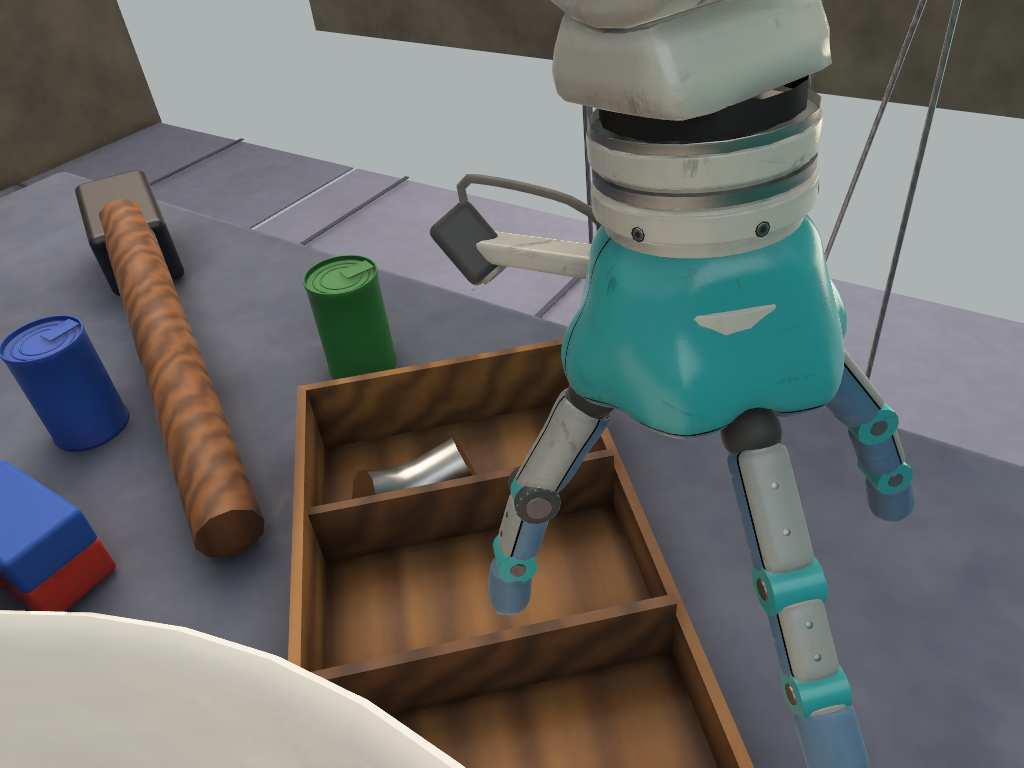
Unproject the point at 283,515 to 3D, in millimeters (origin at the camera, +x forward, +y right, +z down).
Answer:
(530, -156, 90)

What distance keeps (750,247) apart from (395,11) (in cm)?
444.9

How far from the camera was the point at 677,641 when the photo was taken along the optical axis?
1.341 feet

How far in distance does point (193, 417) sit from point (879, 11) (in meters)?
3.19

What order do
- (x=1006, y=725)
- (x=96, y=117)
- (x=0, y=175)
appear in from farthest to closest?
1. (x=96, y=117)
2. (x=0, y=175)
3. (x=1006, y=725)

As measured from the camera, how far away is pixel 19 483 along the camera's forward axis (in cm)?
48.8

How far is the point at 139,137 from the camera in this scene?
3.40 m

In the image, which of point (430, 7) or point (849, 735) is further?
point (430, 7)

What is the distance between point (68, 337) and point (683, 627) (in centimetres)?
47.2

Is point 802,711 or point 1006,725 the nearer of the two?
point 802,711

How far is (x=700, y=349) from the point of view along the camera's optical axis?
201mm

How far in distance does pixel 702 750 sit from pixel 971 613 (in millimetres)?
178

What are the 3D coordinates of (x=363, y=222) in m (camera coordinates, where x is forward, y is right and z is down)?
(2.617, -0.499, -0.543)

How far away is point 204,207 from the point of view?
9.198 feet

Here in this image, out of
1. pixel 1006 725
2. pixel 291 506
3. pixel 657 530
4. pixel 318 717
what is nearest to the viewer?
pixel 318 717

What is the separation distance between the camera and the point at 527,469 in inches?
9.87

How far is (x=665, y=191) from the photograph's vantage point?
0.19 m

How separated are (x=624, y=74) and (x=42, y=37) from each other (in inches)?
142.66

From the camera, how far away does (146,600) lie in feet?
1.59

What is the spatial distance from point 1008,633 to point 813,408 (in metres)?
0.31

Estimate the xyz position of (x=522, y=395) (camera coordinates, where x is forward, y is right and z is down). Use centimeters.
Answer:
(57.7, 0.8, 0.9)

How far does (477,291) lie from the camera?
2233 mm

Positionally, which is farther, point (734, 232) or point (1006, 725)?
point (1006, 725)
